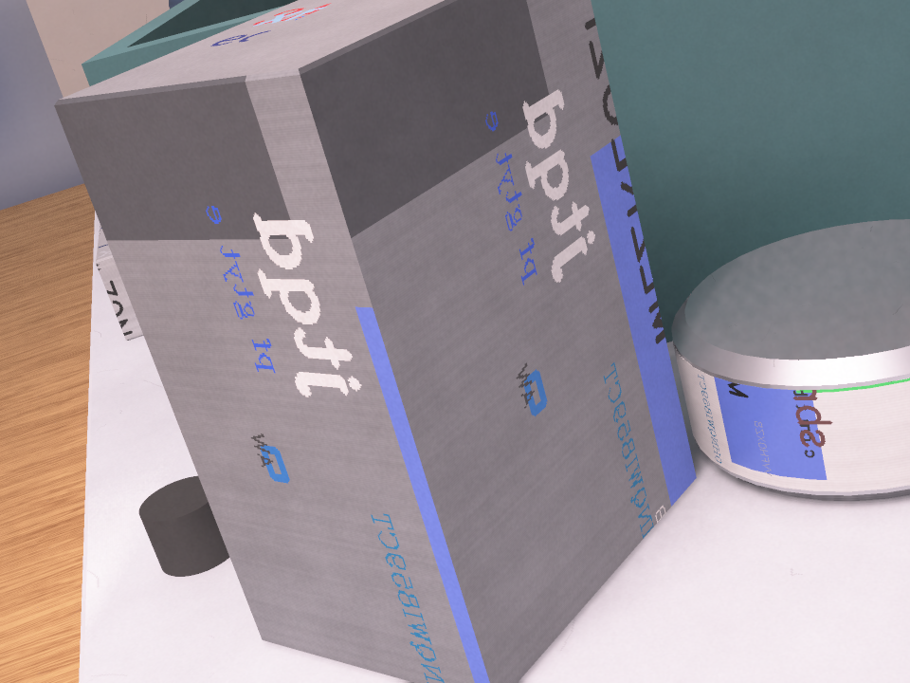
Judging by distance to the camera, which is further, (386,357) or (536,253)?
(536,253)

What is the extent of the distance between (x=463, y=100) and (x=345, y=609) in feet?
0.351

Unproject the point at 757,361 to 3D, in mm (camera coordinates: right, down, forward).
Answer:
(65, 4, 281)

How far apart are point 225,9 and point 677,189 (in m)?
0.197

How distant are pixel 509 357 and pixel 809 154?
149 millimetres

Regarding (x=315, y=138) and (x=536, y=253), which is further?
(x=536, y=253)

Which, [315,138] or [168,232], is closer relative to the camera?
[315,138]

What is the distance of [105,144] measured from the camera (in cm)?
24.4

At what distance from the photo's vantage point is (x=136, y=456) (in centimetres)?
41.1

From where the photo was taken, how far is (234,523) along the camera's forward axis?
0.279 m

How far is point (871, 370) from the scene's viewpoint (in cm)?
26.8

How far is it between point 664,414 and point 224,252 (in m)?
0.112

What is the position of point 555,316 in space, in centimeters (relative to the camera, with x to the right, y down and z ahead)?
(2.0, -0.5, 26.2)

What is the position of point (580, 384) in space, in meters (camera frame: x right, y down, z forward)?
(0.026, 0.009, 0.270)

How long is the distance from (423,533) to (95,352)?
30.9 cm

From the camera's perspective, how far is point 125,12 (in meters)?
0.932

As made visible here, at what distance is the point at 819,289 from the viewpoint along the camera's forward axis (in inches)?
11.98

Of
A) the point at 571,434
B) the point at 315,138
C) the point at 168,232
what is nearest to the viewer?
the point at 315,138

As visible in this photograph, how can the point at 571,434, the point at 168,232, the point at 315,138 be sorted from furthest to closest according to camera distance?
the point at 571,434 → the point at 168,232 → the point at 315,138

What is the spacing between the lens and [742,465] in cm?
29.4

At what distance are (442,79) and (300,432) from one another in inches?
2.83

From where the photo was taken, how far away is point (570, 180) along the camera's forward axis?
0.864 ft

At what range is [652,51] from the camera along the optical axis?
350 mm
